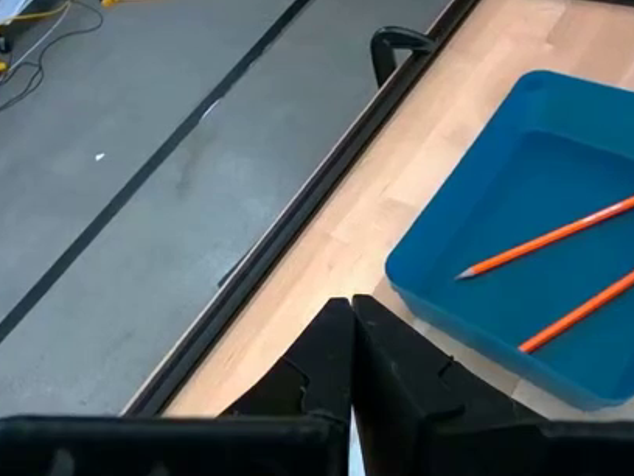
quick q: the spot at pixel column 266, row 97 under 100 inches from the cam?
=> Yes
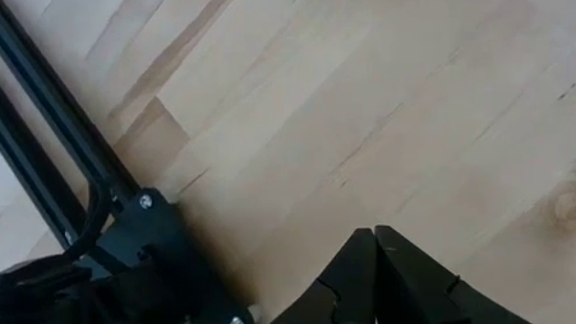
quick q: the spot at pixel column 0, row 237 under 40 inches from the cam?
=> Yes
